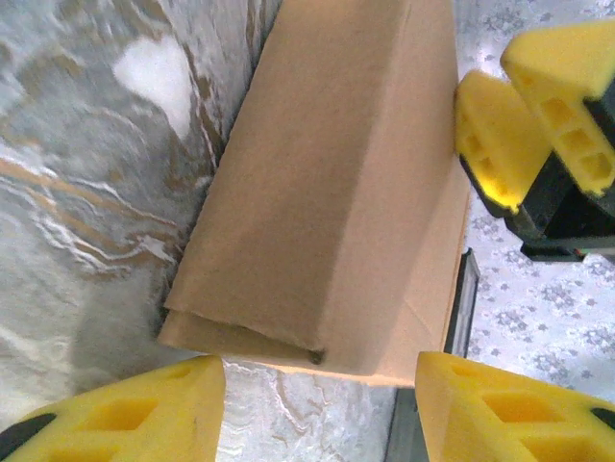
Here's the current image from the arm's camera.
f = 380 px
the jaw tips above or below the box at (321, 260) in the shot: below
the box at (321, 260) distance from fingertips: 1.1 in
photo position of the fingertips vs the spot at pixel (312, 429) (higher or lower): higher
